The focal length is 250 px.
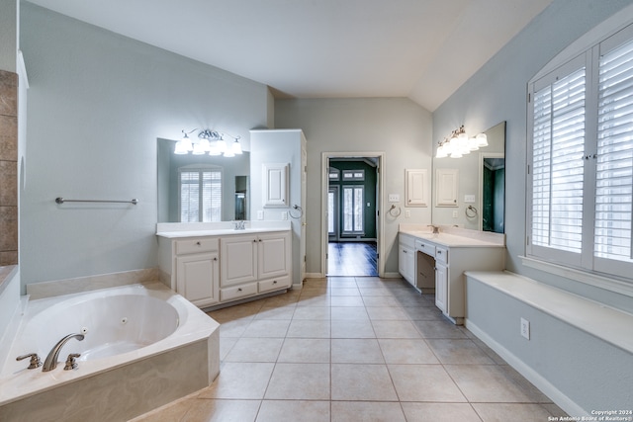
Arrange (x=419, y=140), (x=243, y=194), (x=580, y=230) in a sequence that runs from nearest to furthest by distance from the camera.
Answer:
(x=580, y=230) < (x=243, y=194) < (x=419, y=140)

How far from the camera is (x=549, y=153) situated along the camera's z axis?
1.89 metres

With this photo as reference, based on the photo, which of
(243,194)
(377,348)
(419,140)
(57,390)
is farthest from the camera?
(419,140)

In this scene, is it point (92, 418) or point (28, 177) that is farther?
point (28, 177)

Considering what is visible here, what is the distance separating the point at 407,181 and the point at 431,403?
10.2ft

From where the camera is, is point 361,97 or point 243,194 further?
point 361,97

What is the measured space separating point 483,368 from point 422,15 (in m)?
2.95

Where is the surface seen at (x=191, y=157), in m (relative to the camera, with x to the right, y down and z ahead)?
(-1.49, -0.64, 3.02)

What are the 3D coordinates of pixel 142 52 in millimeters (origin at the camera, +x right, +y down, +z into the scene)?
(-1827, -1665, 2672)

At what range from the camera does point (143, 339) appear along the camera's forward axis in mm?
2133

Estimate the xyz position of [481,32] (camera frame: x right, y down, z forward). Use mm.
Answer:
(1542, -1676, 2377)

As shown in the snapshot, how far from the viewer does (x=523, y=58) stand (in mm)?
2170

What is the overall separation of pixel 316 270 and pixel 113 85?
3378mm

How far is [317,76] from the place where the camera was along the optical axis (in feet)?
11.3

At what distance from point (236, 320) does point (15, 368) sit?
1.51m

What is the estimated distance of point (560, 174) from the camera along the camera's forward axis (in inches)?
70.4

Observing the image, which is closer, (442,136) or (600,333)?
(600,333)

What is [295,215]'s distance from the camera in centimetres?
353

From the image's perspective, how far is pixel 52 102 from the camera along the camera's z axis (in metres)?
2.19

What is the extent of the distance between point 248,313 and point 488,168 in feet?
9.80

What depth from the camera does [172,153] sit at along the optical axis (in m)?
2.89

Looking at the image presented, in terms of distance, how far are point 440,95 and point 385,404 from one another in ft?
12.2

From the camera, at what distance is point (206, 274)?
266cm
